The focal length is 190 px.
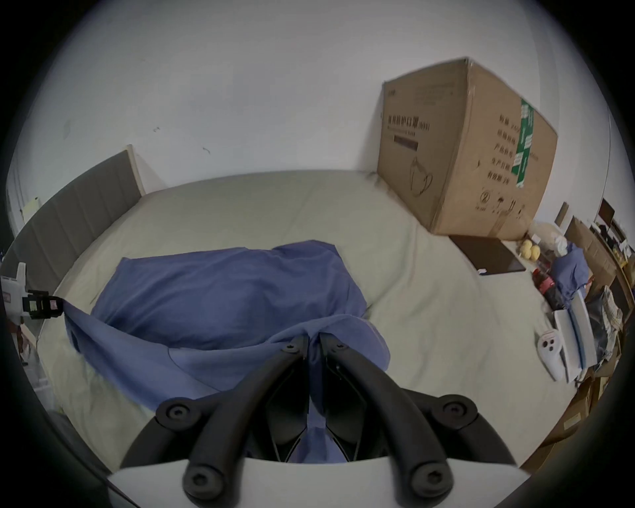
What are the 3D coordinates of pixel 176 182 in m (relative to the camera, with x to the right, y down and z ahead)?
(-0.877, -0.449, 0.892)

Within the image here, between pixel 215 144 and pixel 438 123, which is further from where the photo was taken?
pixel 215 144

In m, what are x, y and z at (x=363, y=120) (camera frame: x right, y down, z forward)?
(0.227, -0.659, 0.755)

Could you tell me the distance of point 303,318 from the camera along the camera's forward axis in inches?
10.57

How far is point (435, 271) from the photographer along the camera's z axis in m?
0.355

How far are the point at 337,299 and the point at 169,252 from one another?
445mm

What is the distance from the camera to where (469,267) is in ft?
1.187

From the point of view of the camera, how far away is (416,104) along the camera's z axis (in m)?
0.432

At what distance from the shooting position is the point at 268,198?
62.1 cm

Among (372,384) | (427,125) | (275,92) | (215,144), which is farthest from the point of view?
(215,144)

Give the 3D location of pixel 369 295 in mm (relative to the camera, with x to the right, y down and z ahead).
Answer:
(91, 72, 313)

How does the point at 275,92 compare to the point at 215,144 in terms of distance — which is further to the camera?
the point at 215,144

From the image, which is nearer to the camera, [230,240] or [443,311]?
[443,311]

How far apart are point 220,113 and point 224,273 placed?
88.6 centimetres

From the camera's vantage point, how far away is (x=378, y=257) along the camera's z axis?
388mm

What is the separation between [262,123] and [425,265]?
0.923m

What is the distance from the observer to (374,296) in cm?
31.2

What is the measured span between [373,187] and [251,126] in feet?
2.181

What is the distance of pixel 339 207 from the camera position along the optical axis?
1.848 ft

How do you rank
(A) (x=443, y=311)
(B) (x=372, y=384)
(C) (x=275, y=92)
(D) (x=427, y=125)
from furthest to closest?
(C) (x=275, y=92)
(D) (x=427, y=125)
(A) (x=443, y=311)
(B) (x=372, y=384)

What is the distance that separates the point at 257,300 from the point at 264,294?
1.5 cm

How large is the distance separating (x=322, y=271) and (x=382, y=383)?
276 millimetres

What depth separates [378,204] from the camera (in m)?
0.592
